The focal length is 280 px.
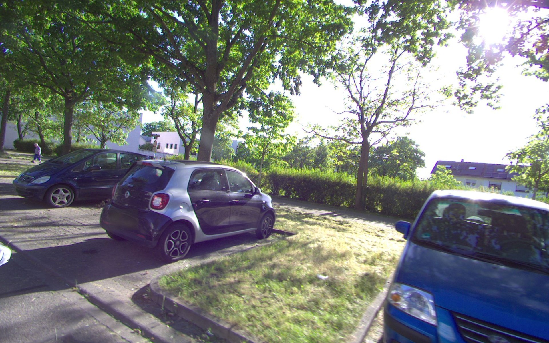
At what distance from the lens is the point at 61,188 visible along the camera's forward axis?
717 cm

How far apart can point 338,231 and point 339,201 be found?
912 centimetres

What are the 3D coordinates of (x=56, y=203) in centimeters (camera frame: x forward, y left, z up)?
(710, 552, -58)

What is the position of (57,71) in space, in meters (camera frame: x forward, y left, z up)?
(19.84, 15.39, 7.27)

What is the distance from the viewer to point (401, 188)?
48.0 feet

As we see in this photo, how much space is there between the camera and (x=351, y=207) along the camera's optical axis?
644 inches

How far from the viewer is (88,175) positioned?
7.70 m

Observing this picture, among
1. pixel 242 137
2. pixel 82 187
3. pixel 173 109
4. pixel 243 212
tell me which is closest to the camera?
pixel 243 212

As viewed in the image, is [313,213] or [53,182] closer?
[53,182]

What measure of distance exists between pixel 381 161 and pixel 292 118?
120 ft

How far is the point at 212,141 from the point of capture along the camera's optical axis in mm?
11982

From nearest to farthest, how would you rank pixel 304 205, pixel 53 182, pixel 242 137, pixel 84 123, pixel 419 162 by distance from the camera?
pixel 53 182 < pixel 304 205 < pixel 242 137 < pixel 84 123 < pixel 419 162

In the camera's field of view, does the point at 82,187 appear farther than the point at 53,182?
Yes

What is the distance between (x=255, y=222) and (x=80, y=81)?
52.6 feet

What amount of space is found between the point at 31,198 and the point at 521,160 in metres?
17.6

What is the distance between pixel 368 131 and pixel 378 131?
3.31 meters

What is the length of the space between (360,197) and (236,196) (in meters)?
11.4

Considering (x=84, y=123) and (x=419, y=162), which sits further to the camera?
(x=419, y=162)

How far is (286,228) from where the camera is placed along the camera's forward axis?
7.34 meters

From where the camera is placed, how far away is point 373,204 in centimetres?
1532

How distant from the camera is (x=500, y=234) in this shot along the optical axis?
13.1 ft

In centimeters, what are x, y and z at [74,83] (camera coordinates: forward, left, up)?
(1635, 1167, 533)

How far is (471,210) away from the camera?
294 centimetres
